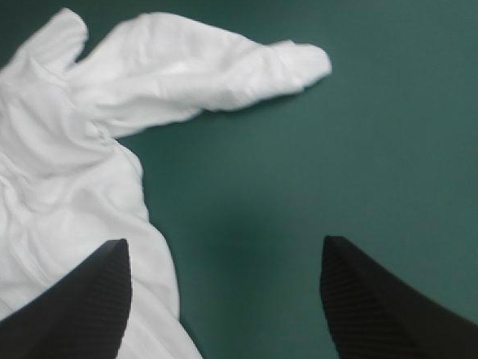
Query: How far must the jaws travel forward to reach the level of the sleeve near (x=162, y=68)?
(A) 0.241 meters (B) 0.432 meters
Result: A
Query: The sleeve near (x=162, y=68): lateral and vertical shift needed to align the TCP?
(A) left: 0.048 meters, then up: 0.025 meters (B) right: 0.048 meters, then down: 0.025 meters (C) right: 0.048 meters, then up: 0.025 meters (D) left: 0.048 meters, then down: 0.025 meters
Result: A
